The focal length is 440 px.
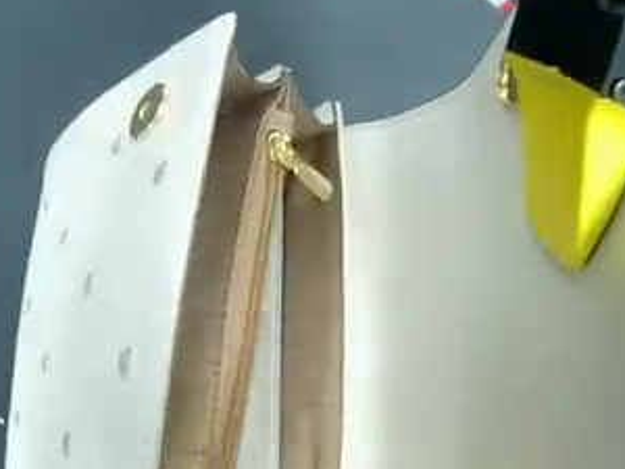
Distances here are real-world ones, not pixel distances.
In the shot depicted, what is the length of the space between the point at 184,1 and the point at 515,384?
0.31 metres

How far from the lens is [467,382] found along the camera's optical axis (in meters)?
0.11

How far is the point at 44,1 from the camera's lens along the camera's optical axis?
224 mm

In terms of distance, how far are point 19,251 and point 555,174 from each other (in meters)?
0.21

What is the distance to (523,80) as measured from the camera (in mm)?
77

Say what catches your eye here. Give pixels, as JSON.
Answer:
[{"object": "bag", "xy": [107, 334]}]

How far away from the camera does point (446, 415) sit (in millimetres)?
114

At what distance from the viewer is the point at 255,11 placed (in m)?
0.31

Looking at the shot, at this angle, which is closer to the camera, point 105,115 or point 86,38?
point 105,115

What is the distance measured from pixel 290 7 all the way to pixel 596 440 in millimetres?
358

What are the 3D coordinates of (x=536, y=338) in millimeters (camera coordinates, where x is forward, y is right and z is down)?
(95, 54, 23)

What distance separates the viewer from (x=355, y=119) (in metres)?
0.33

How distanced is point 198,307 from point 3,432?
0.14 meters

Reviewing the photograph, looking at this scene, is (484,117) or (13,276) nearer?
(484,117)

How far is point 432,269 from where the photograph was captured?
0.429ft

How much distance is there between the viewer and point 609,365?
7.4 cm

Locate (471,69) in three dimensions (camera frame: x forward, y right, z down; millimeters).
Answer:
(470, 183, -199)

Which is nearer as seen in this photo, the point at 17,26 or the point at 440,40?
the point at 17,26
